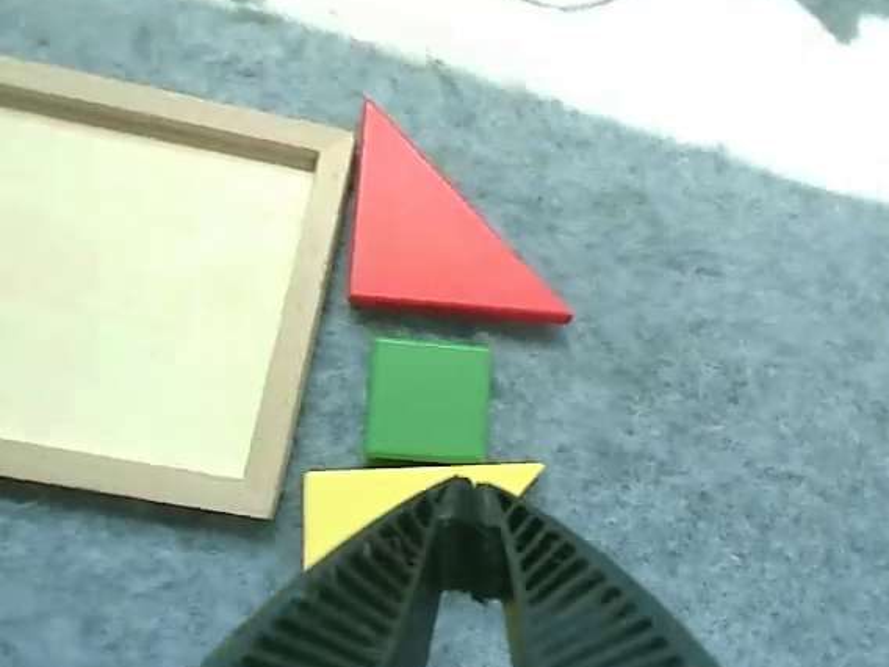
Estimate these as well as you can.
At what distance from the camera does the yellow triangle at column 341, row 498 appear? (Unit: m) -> Roughly 0.20 metres from the viewpoint.
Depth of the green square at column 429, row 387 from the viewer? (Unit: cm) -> Depth: 21 centimetres.
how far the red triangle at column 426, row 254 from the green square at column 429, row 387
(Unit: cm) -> They're about 4 centimetres apart.
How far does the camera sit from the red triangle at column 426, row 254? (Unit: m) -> It's 0.22 metres away.
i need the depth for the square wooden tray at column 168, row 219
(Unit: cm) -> Close to 21 centimetres.
